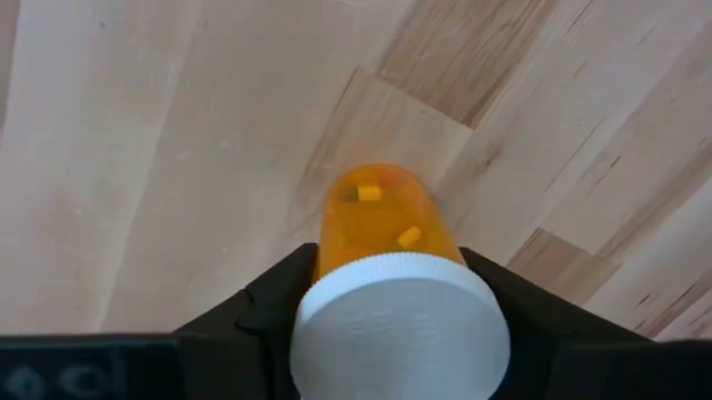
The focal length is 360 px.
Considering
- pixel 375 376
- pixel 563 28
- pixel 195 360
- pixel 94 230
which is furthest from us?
pixel 94 230

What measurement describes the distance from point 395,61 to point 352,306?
3.04 inches

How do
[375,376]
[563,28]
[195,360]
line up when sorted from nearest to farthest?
[195,360]
[375,376]
[563,28]

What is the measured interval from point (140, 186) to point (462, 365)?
0.115m

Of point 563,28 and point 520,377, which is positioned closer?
point 520,377

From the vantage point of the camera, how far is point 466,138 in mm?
121

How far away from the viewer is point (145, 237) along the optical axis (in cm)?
13.2

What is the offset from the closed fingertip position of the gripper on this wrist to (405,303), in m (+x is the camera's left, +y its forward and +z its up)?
(0.002, -0.044, 0.001)

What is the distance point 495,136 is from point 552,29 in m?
0.035

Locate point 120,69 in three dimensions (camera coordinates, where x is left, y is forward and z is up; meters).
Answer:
(0.072, 0.107, 0.040)

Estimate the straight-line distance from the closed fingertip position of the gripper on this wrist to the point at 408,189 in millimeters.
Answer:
24

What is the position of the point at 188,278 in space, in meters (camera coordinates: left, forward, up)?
(0.066, 0.140, -0.030)

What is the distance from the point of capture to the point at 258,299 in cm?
7.0

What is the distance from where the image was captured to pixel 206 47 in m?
0.106

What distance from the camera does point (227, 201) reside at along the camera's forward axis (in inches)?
5.01

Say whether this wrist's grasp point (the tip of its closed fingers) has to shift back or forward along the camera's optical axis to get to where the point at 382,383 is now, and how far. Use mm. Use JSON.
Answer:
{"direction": "back", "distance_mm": 38}

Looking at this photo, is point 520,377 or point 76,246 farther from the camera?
point 76,246

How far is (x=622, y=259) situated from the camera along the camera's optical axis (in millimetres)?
145

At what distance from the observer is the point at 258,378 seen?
0.059 metres

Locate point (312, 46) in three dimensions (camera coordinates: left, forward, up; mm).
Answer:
(14, 107, 47)

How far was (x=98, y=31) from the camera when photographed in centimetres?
10.3

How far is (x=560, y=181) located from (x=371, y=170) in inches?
2.71

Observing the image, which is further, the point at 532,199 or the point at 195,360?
the point at 532,199

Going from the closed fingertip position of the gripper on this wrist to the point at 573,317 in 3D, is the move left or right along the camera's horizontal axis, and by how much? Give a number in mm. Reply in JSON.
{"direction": "right", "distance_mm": 29}

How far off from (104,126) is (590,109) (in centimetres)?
15.8

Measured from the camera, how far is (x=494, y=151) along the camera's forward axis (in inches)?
4.85
